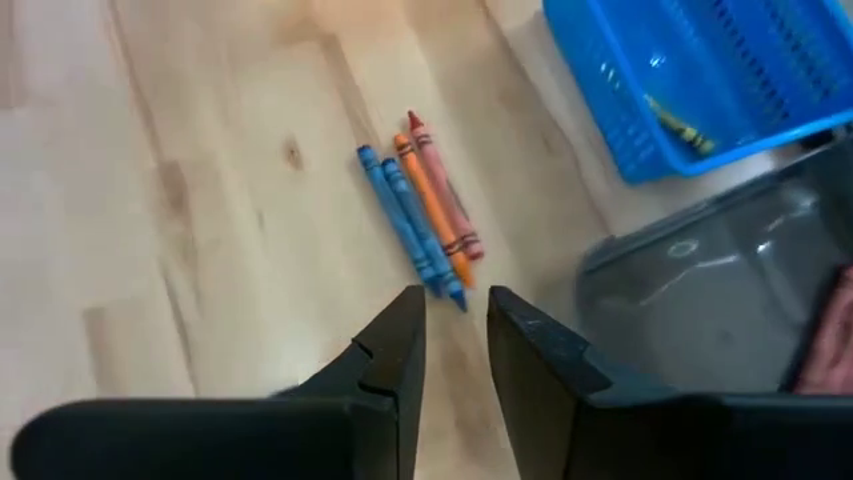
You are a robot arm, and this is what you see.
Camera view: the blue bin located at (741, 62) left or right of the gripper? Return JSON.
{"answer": "right"}

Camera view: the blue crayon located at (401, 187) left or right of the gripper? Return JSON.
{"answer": "left"}

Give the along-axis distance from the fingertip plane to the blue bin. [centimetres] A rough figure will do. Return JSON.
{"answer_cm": 17}

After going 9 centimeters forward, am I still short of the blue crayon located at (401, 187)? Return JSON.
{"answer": true}

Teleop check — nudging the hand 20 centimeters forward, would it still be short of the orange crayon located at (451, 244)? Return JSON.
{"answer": false}

